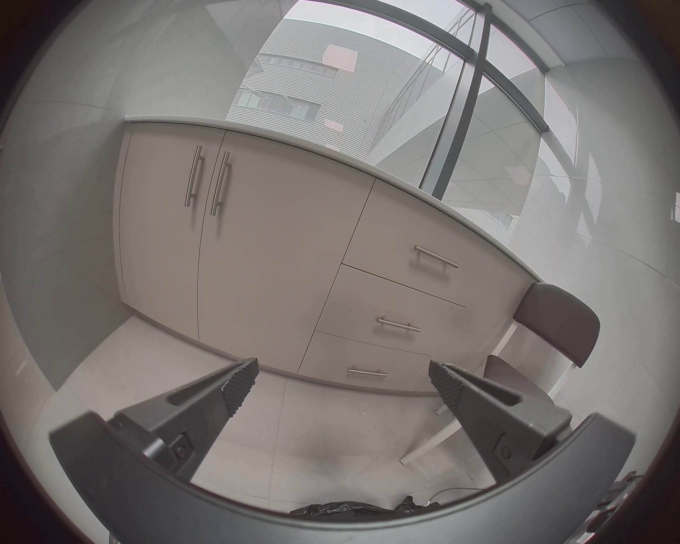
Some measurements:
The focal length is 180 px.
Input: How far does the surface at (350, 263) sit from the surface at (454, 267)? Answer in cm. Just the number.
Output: 28.6
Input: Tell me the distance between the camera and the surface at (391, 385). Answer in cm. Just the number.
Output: 66.4
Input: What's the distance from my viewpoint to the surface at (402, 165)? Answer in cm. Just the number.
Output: 90.7
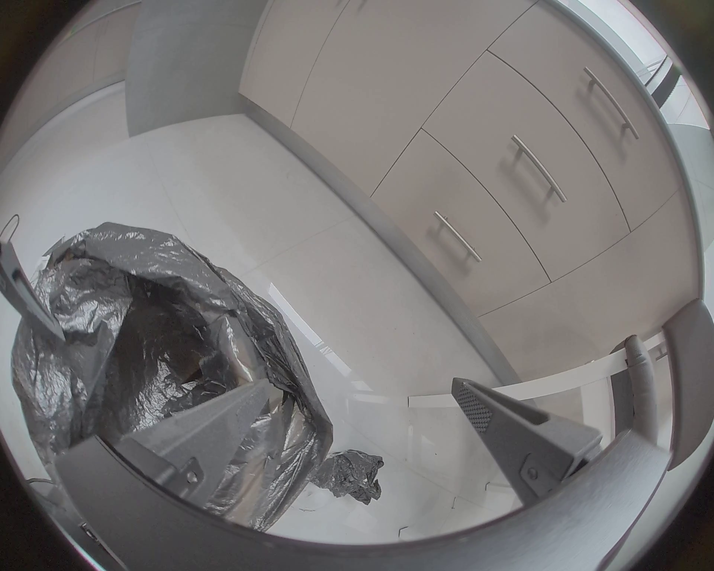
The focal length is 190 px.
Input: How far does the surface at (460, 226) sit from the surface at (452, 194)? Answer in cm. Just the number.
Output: 7.5
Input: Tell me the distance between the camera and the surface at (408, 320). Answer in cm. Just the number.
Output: 51.8
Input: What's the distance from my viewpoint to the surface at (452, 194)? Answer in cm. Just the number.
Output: 37.5
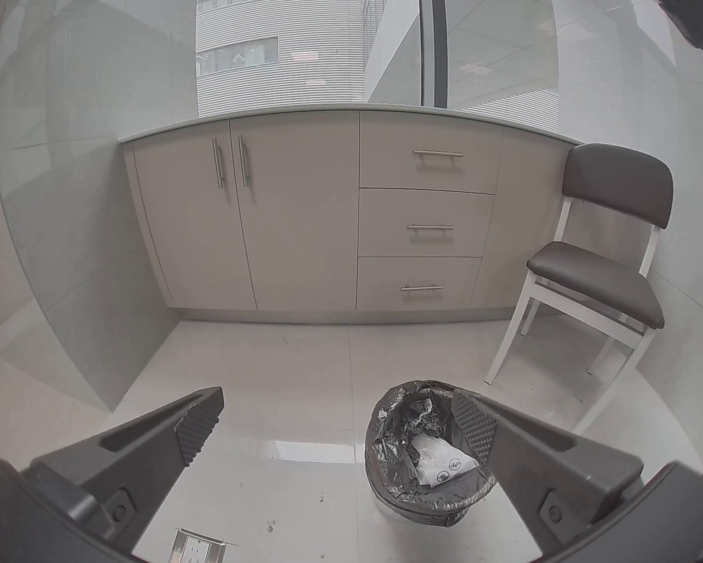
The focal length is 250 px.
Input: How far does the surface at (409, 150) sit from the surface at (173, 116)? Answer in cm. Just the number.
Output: 99.8
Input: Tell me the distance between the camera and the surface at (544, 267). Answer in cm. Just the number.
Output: 51.6
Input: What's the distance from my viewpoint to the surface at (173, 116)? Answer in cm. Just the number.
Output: 76.4
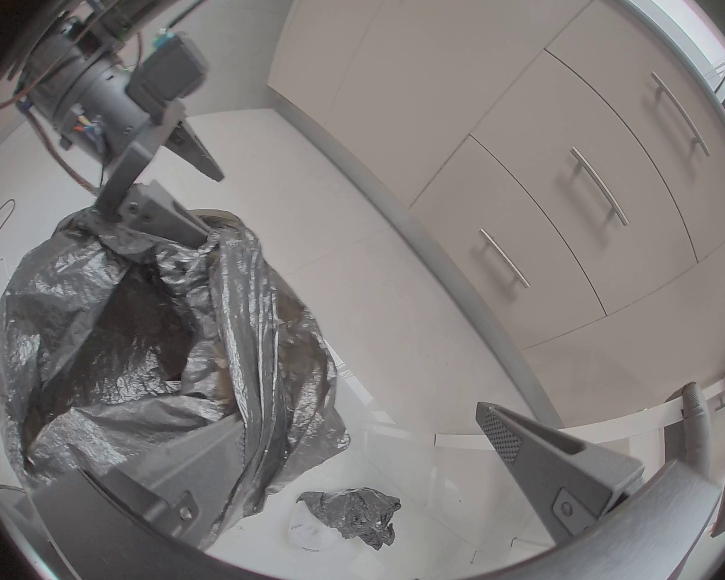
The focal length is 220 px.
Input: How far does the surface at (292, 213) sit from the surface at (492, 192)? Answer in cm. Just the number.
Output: 44.3
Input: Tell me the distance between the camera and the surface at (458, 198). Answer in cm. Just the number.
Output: 41.2
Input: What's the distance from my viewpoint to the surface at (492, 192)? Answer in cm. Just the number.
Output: 35.8
